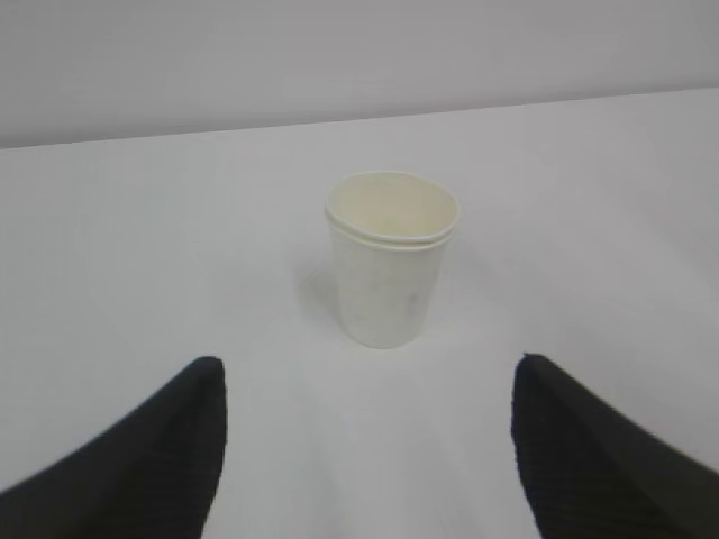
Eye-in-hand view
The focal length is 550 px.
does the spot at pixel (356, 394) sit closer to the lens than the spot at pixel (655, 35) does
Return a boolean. True
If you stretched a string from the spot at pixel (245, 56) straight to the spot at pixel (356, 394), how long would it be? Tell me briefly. It comes to 372 mm.
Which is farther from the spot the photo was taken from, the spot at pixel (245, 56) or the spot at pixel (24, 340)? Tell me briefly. The spot at pixel (245, 56) is the farther one.
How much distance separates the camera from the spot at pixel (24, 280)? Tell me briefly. Estimated at 370 mm.
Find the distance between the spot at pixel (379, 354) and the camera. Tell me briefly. 329 mm, roughly.
